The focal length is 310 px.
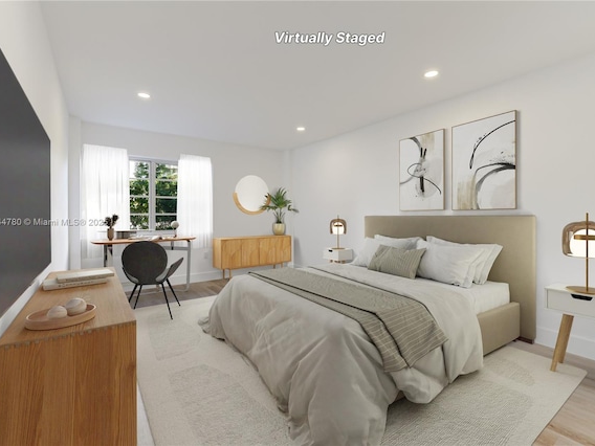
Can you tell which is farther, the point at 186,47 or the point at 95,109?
the point at 95,109

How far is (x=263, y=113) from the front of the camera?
13.7ft

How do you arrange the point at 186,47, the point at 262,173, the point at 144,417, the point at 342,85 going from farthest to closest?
the point at 262,173 > the point at 342,85 > the point at 186,47 > the point at 144,417

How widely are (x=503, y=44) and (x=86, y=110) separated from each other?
4.68 meters

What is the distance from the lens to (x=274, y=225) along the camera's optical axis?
6.27 meters

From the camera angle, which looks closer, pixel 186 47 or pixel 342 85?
pixel 186 47

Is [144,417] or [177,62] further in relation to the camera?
[177,62]

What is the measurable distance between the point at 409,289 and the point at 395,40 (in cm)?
198

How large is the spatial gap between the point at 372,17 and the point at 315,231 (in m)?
4.00

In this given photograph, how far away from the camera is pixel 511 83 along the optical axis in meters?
3.01

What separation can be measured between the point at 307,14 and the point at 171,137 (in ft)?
12.7

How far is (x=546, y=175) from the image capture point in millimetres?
2780

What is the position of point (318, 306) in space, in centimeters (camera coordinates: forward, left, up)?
(214, -15, -58)

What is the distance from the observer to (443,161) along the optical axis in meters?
3.59

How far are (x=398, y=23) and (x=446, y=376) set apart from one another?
2.48m

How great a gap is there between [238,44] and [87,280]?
2.09 metres

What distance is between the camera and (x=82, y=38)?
245 cm

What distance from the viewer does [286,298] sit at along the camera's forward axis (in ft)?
7.70

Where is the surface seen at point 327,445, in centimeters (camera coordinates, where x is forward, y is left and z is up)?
(155, -15, -112)

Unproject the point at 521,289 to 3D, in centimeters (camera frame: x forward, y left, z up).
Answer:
(290, -217, -64)

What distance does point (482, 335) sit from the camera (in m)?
2.50

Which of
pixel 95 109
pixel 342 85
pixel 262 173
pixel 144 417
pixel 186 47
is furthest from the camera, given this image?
pixel 262 173

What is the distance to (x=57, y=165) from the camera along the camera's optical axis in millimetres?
2806
